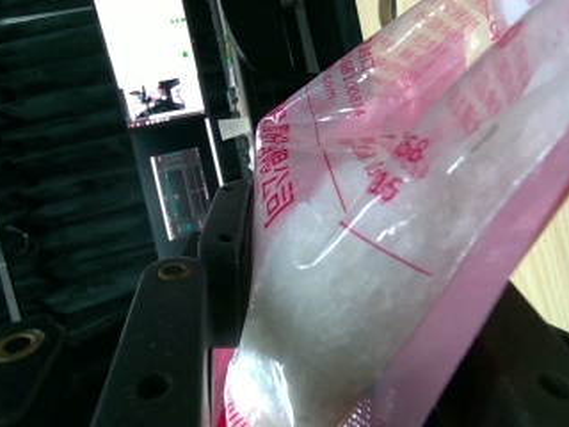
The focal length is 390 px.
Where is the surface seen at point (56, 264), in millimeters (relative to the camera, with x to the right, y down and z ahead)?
(-1150, 255, 1905)

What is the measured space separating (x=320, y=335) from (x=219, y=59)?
1716 millimetres

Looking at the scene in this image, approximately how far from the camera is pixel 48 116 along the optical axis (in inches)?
72.29

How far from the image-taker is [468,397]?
6.3 cm

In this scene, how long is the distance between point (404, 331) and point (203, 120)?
1.66 meters

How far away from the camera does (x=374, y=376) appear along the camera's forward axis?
0.216ft

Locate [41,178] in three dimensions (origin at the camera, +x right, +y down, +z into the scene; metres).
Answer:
(-1.196, -0.171, 1.863)

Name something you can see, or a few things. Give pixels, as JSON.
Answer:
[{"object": "bag", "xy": [400, 232]}]

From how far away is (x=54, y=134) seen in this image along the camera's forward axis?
1.85 metres

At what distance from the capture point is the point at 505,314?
6.7 centimetres

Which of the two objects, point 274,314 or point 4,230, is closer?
point 274,314

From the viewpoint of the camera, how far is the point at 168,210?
65.23 inches

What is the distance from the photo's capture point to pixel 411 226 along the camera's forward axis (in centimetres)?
6.6

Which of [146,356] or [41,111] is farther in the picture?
[41,111]

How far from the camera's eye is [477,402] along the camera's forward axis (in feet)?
0.20

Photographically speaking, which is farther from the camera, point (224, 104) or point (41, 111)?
point (41, 111)

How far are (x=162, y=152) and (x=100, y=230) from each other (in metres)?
0.59

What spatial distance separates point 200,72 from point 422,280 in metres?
1.71
